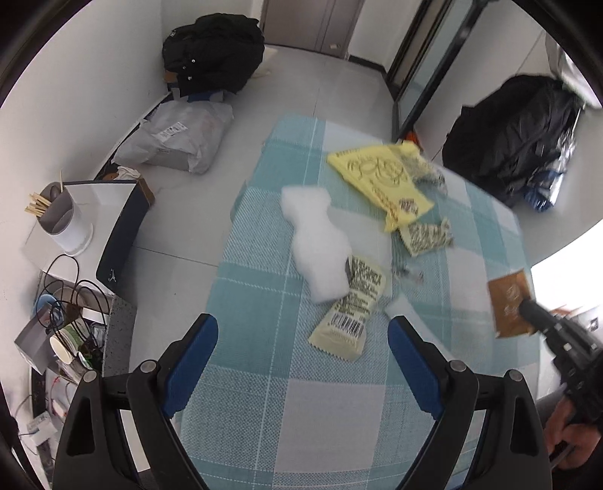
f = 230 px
Looking through the camera, the spot at pixel x=270, y=420 is about 12.3 cm away.
Looking through the camera, the spot at pixel x=412, y=98 is about 92.9 cm away.
Looking through the camera, the spot at pixel x=178, y=248 is about 58.7 cm away.
Looking through the camera, the spot at pixel x=218, y=428 is about 11.3 cm away.
Looking through the camera, the spot at pixel x=273, y=114 is about 92.2 cm away.
Looking through the camera, the spot at pixel x=384, y=337 is about 16.3 cm away.
The camera sees the spot at pixel x=347, y=100 at a depth of 113.2 cm.
The distance from the spot at pixel x=218, y=428 to the spot at pixel x=273, y=114 is 111.6 cm.
